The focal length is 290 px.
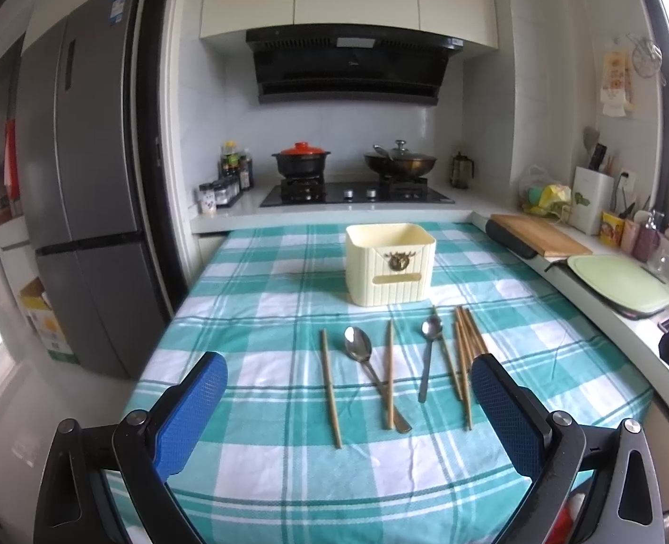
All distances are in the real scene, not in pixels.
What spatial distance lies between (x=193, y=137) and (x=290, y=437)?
41.31 inches

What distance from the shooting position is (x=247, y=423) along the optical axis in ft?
1.068

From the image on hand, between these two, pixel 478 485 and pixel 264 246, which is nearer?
pixel 478 485

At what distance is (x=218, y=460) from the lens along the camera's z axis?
0.888 feet

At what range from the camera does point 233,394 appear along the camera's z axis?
1.211 feet

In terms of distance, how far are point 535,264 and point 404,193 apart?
0.658 metres

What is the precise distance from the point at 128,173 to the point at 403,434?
106.4 centimetres

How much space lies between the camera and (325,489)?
0.246m

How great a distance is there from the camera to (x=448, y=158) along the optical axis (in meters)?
1.438

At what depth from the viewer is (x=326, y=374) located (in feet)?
1.333

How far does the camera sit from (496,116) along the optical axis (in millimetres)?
1029

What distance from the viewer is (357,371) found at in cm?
41.4

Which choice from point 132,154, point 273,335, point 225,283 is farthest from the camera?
point 132,154

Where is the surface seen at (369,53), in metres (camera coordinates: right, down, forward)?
(0.144, -0.971, 1.029)

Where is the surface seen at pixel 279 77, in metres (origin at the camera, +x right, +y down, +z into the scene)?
(-0.258, -0.875, 1.095)

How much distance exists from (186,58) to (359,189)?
909 millimetres

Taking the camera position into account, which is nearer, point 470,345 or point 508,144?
point 470,345

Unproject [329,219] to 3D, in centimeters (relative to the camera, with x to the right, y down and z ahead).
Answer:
(-1.6, -17.7, 97.1)

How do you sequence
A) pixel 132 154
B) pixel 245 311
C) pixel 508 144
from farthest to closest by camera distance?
pixel 508 144 → pixel 132 154 → pixel 245 311

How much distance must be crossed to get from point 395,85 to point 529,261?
3.371ft

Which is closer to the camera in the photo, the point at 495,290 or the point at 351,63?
the point at 495,290

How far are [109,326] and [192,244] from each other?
0.659m

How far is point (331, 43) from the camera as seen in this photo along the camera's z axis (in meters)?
0.952
